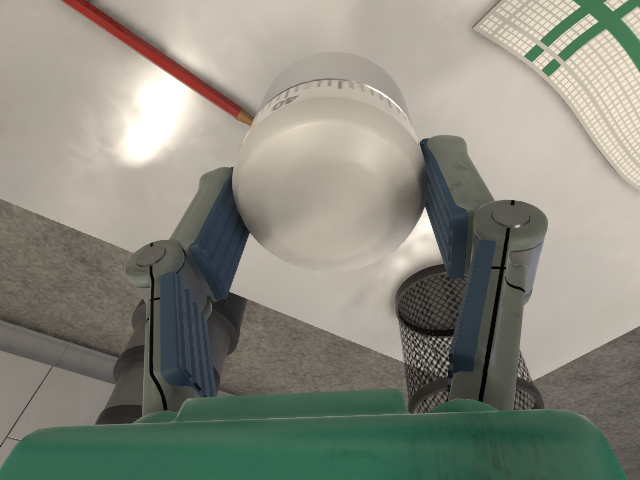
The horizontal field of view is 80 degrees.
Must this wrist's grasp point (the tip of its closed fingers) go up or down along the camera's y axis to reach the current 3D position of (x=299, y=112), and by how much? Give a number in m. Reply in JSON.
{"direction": "up", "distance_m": 0.020}

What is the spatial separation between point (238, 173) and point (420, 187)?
0.054 m

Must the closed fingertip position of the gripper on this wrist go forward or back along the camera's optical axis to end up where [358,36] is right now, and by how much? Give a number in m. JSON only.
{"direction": "forward", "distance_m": 0.068}

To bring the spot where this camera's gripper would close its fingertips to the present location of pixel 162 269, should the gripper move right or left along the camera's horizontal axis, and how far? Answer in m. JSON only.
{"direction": "left", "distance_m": 0.042}

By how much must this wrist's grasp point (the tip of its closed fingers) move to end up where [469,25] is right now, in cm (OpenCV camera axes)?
(7.0, -9.1, 6.2)

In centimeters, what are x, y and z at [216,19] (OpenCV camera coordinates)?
(-5.2, -11.1, 19.3)

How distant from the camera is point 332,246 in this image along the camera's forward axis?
0.123 meters

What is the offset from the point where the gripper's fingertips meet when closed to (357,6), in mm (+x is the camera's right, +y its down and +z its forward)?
(15, -99, 59)

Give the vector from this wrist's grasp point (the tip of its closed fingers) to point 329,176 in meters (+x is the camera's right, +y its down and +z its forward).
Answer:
(-0.001, -0.003, -0.020)

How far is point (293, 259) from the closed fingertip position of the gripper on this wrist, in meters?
0.025

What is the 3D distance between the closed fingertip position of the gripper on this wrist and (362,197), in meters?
0.018

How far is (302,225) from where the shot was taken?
11.8 centimetres

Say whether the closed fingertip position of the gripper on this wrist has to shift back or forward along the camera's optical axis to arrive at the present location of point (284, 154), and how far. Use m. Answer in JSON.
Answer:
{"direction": "back", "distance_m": 0.022}

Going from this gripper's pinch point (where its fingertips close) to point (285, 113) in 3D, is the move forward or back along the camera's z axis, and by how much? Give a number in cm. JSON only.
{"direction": "back", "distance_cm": 2.2}

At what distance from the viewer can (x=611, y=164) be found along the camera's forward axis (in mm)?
228

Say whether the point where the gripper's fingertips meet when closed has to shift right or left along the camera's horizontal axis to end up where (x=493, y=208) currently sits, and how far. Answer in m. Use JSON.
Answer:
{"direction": "right", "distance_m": 0.036}

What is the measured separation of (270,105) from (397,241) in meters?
0.058

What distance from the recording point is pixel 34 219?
1293 mm

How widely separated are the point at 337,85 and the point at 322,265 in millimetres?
57

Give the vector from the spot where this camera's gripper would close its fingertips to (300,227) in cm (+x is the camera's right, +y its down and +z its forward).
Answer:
(-0.9, 1.0, -0.8)
